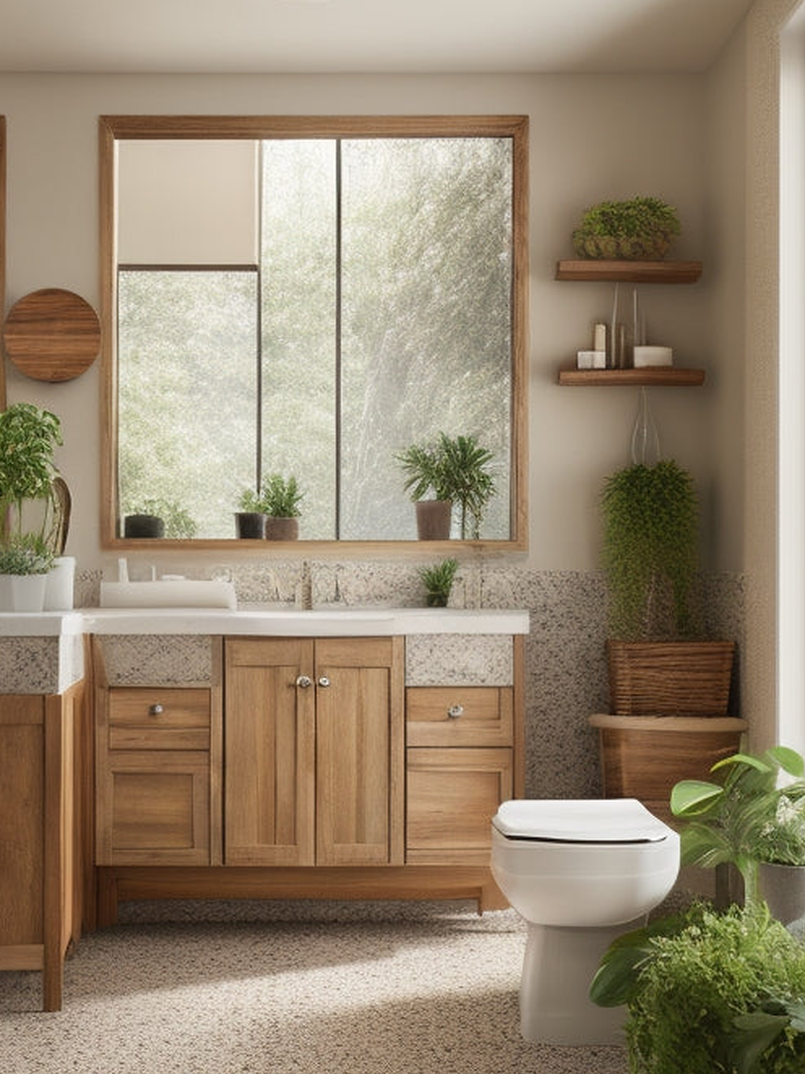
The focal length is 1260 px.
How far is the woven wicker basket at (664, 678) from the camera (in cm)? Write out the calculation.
Edges: (608, 678), (733, 679)
True size: about 36.3 cm
Size in the image = sqrt((733 - 608)^2 + (679 - 678)^2) = 125 px
Distance from the camera = focal length * true size / size in the image = 1260 * 36.3 / 125 = 365.9 cm
